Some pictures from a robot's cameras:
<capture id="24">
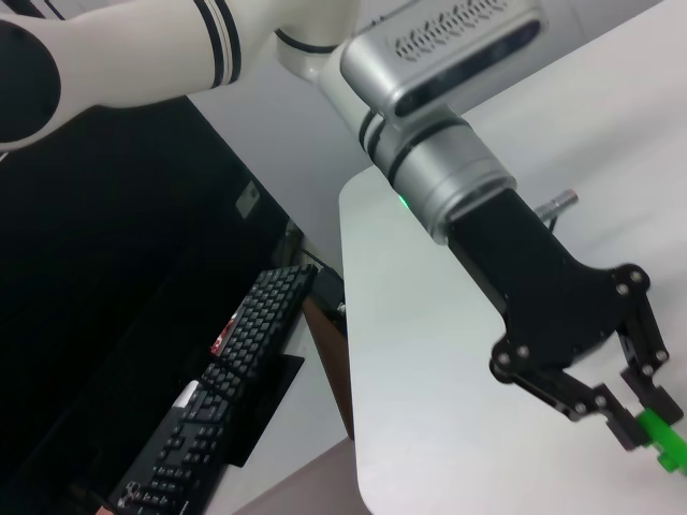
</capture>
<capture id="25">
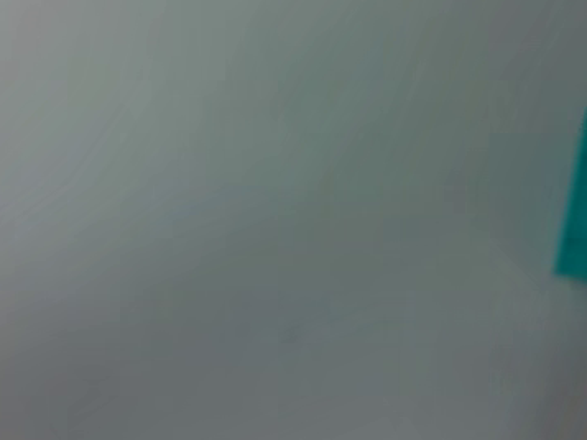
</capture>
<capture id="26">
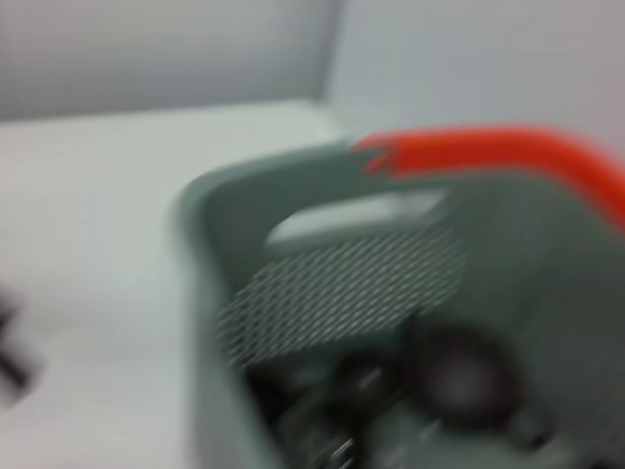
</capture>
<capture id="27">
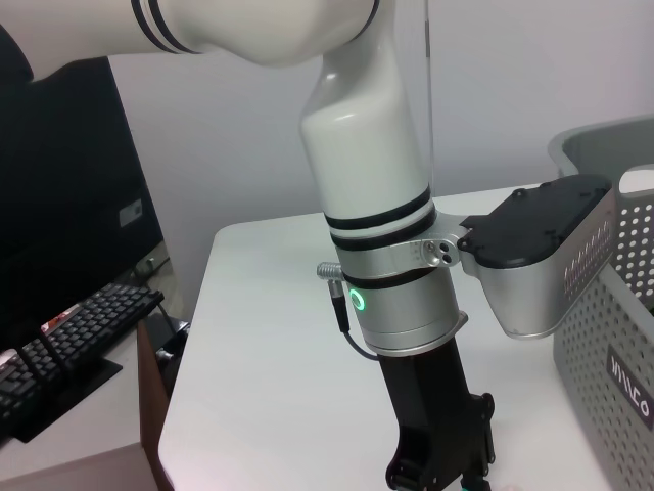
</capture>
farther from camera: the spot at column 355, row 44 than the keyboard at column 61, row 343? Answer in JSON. {"result": false}
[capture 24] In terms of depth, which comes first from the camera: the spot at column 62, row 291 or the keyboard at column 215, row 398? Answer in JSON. {"result": "spot at column 62, row 291"}
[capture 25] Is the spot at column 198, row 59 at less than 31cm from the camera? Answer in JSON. {"result": true}
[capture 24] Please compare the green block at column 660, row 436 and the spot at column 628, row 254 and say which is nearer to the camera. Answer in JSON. {"result": "green block at column 660, row 436"}
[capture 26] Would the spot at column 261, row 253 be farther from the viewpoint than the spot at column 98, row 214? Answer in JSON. {"result": false}
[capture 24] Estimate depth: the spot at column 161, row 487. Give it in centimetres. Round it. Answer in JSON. {"result_cm": 84}
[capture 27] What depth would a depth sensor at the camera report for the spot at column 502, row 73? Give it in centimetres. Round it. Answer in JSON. {"result_cm": 81}
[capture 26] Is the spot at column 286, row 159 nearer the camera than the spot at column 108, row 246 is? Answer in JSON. {"result": true}
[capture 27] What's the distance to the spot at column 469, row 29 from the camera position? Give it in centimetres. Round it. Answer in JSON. {"result_cm": 78}
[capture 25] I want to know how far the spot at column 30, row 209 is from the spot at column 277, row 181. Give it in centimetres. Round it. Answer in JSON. {"result_cm": 5}
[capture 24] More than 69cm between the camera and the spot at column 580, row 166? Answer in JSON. {"result": false}
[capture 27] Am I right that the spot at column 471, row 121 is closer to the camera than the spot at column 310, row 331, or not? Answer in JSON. {"result": false}
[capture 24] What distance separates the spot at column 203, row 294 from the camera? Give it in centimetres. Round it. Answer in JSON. {"result_cm": 85}
